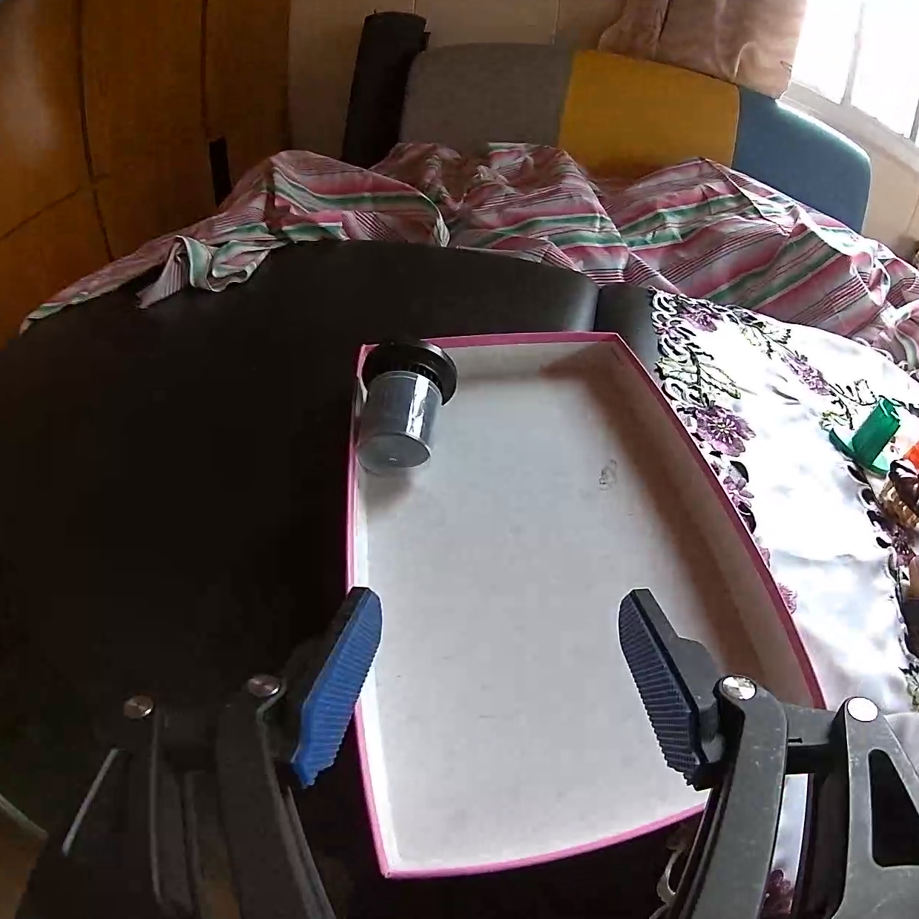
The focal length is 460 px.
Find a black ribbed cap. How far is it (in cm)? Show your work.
Location: (435, 366)
Edge pixels: (366, 359), (457, 376)
Span in pixels = √((457 − 366)² + (376 − 359)²) = 93 px
Physical span ≈ 5.6 cm
Distance = focal length × physical span ÷ span in pixels = 460 × 5.6 ÷ 93 = 27.7 cm
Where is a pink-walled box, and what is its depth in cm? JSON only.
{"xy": [713, 493], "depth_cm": 23.2}
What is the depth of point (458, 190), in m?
0.677
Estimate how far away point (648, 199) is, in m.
0.651
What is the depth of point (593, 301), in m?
0.454
